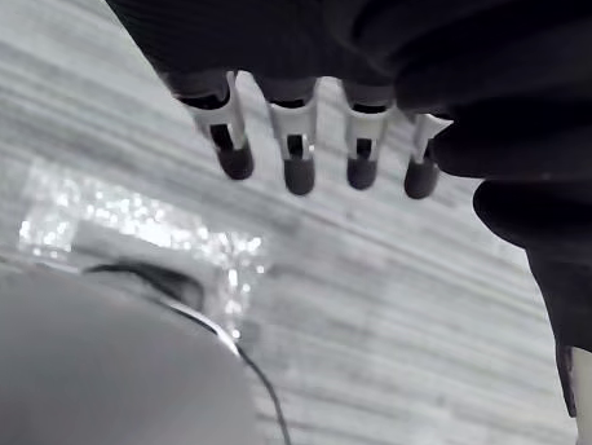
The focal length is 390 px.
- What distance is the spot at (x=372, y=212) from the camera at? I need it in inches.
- about 25.4 inches
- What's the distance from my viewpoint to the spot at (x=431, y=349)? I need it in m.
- about 0.650 meters
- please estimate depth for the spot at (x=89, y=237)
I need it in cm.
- about 55.7 centimeters
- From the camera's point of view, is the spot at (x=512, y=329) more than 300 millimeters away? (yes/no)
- yes
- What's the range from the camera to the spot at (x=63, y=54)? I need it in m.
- about 0.572 meters
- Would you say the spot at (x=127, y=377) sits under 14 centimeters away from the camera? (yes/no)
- yes
